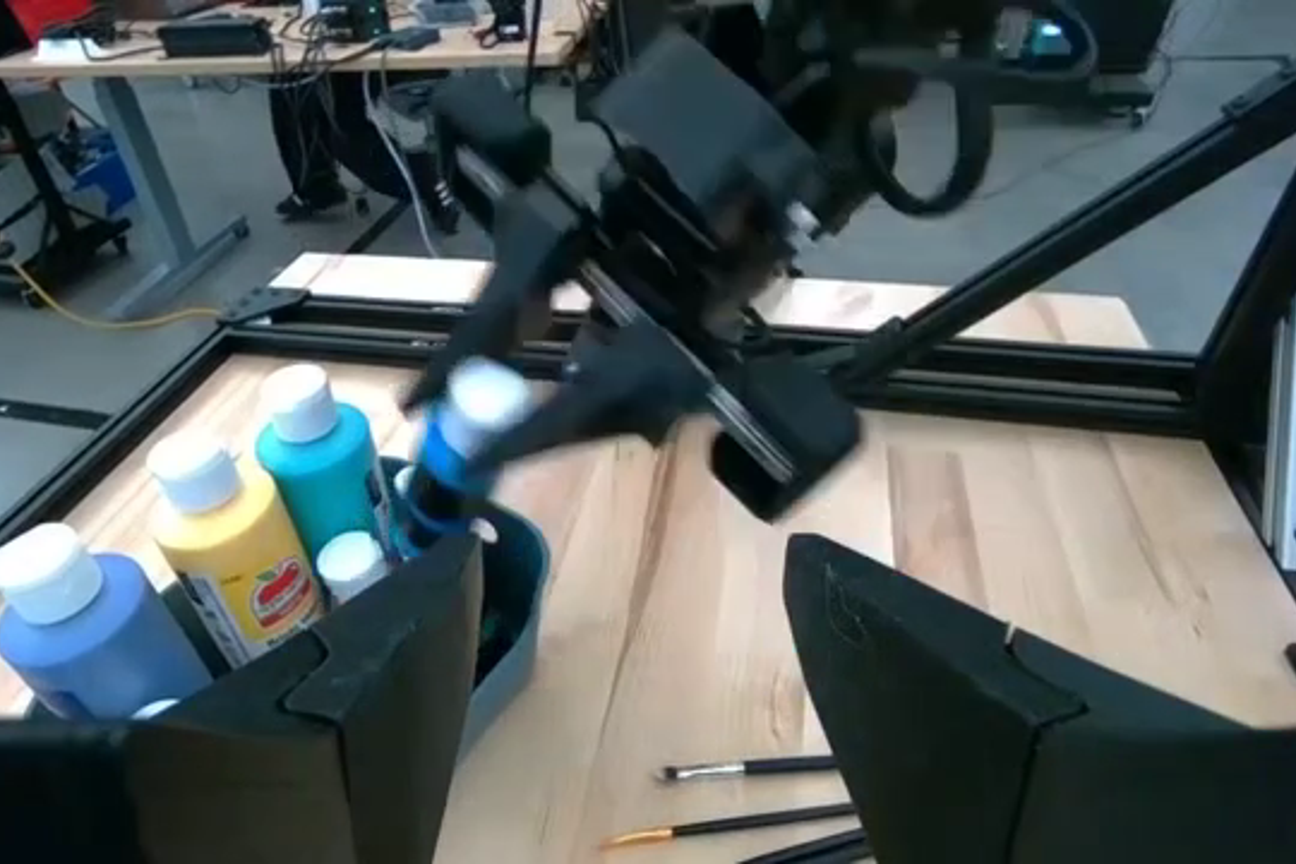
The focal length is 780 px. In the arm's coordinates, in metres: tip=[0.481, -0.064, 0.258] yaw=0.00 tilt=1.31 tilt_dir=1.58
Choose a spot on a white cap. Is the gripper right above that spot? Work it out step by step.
White cap: pixel (490, 394)
Spot straight below the gripper: below the picture
Offset right in the picture: about -0.037 m
Offset up in the picture: about 0.131 m
Picture right, in the arm's axes = (cos(yaw), sin(yaw)) = (cos(0.00), sin(0.00)) = (1.000, 0.000)
Picture up, in the arm's axes = (-sin(yaw), cos(yaw)) = (0.000, 1.000)
Move = offset right * picture right + offset up * picture up = -0.037 * (1.000, 0.000) + 0.131 * (0.000, 1.000) = (-0.037, 0.131) m
Target = tip + move = (0.481, -0.064) + (-0.037, 0.131) = (0.444, 0.067) m
Distance to move = sqrt((-0.037)^2 + 0.131^2) = 0.136 m
Lined up (within 0.02 m)? 0.136 >= 0.02, so no
